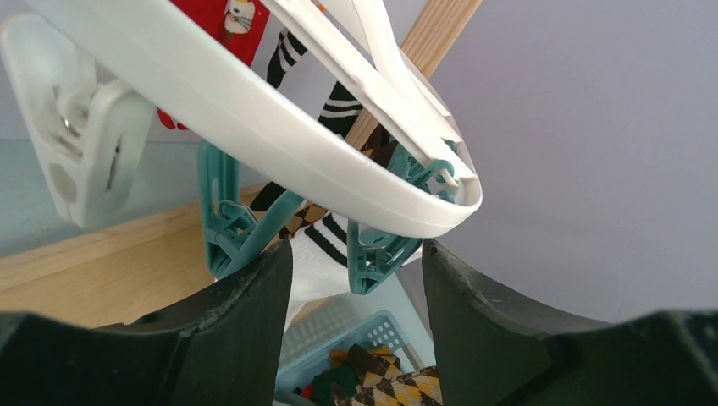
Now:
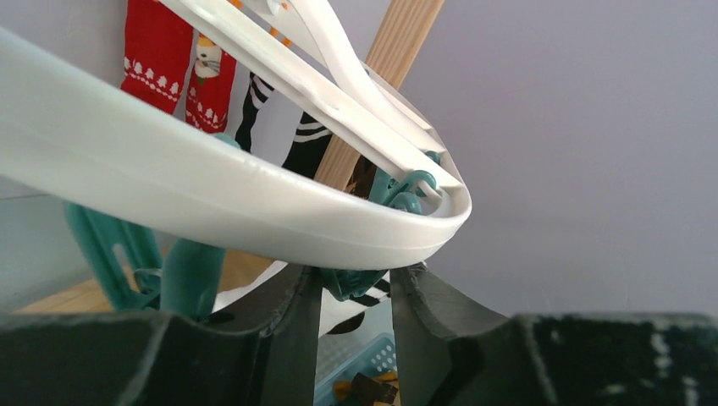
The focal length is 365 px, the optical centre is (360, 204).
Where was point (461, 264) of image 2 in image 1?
[463, 256]
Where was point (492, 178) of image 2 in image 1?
[505, 177]
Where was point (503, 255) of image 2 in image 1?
[506, 251]
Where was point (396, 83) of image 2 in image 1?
[427, 72]
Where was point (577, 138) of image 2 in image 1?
[593, 147]
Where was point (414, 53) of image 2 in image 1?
[447, 46]
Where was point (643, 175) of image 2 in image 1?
[653, 190]
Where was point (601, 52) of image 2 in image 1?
[629, 65]
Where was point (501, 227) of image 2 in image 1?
[507, 225]
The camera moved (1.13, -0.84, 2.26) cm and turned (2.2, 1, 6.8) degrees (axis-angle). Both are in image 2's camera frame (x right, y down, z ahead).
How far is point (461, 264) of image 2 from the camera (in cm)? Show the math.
In image 1: (463, 256)
Lens distortion: small
With the camera's turn undone = (463, 256) rotated by (-2.2, -1, -6.8) degrees = (463, 258)
Disparity in y = 258 − 264 = -6 px, too small to triangulate
Estimated depth ≈ 68.2 cm
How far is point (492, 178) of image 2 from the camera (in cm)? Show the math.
In image 1: (505, 177)
Lens distortion: small
With the camera's turn undone = (505, 177) rotated by (-2.2, -1, -6.8) degrees = (494, 175)
Disparity in y = 175 − 178 = -3 px, too small to triangulate
Estimated depth ≈ 61.6 cm
